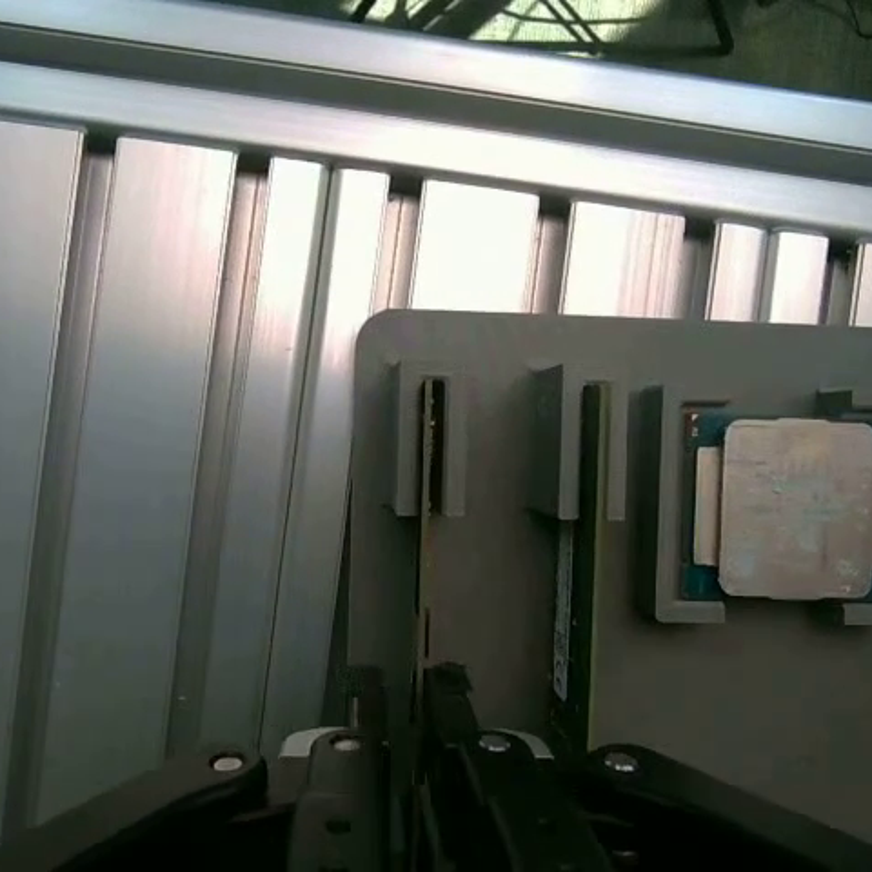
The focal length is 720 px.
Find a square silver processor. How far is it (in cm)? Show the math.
Location: (803, 500)
Endpoints: (801, 599), (805, 421)
Span in pixels = sqrt((805 - 801)^2 + (599 - 421)^2) = 178 px
Physical span: about 4.3 cm
Distance from the camera = focal length * physical span / span in pixels = 720 * 4.3 / 178 = 17.4 cm
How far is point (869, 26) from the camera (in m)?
1.07
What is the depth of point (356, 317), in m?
0.19
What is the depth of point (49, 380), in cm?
18.4
